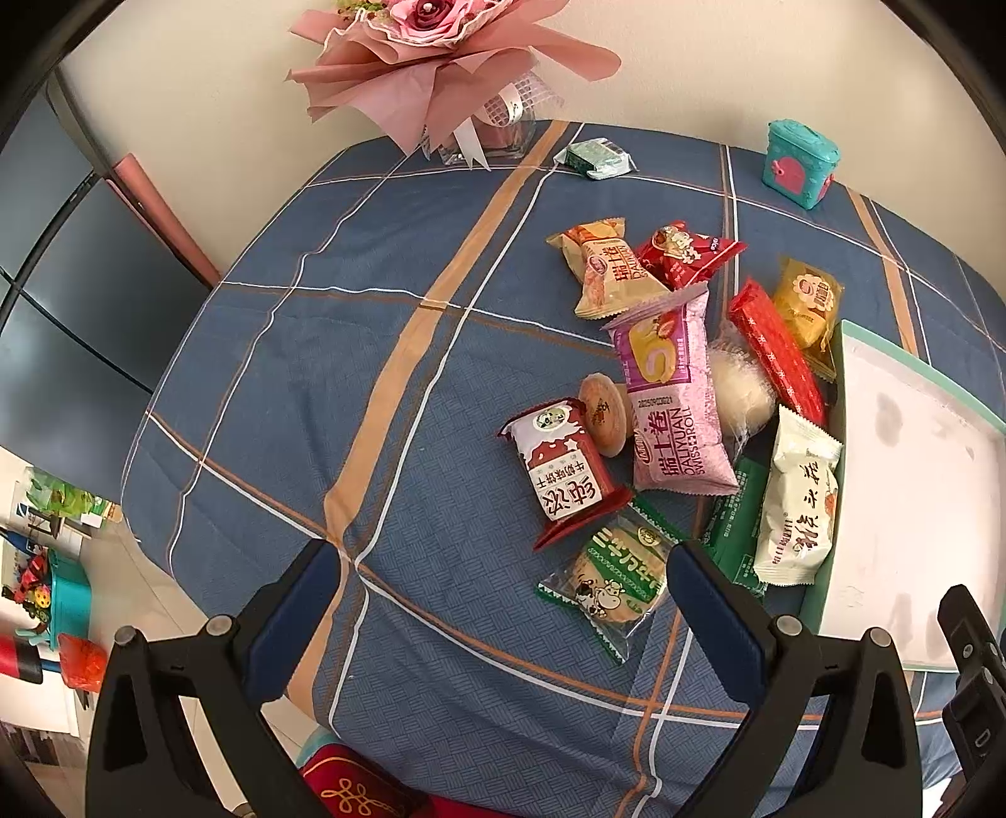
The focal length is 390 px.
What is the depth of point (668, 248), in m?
0.232
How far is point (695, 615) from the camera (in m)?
0.083
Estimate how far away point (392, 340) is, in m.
0.294
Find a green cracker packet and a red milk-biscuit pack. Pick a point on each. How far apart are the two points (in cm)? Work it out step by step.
Green cracker packet: at (731, 532), depth ≈ 17.0 cm
Red milk-biscuit pack: at (574, 487), depth ≈ 20.0 cm
Gap across the image ≈ 8.4 cm
Depth gap = 20.0 - 17.0 = 3.0 cm
Straight-line distance = sqrt(gap across the image^2 + depth gap^2) = sqrt(8.4^2 + 3.0^2) = 8.9 cm
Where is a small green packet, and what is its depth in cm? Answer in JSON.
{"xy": [616, 581], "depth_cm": 17.8}
